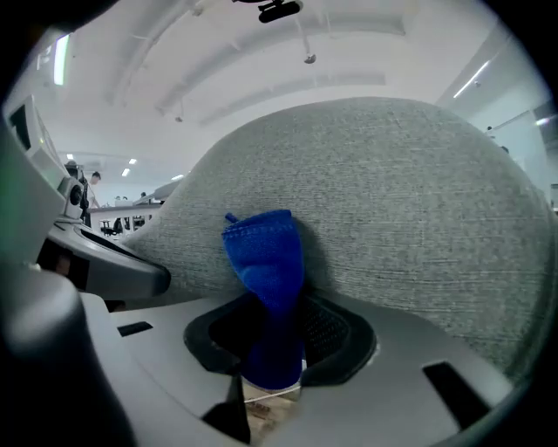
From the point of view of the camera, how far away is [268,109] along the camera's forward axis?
10.819 ft

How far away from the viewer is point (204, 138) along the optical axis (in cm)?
401.2

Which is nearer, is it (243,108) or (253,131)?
(253,131)

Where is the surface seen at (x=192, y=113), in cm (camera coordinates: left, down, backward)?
(261.2, -327.3, -285.8)

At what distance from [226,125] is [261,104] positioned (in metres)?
1.497

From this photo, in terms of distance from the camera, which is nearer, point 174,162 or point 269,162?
point 269,162

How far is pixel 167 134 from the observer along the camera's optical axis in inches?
115.50

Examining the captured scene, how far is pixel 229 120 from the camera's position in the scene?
354.7 cm

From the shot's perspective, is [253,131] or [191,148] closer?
[253,131]

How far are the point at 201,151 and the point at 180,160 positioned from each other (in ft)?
2.853

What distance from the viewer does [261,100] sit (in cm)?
292.3

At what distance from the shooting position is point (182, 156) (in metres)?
3.807

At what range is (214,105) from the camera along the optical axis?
2818mm

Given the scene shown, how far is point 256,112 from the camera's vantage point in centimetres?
337.7

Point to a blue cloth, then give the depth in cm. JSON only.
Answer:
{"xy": [266, 263], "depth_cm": 9.7}

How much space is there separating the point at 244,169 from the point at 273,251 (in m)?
0.072

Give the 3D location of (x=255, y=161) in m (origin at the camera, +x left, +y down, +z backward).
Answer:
(0.021, -0.051, -0.106)

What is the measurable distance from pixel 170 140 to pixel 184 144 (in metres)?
0.504
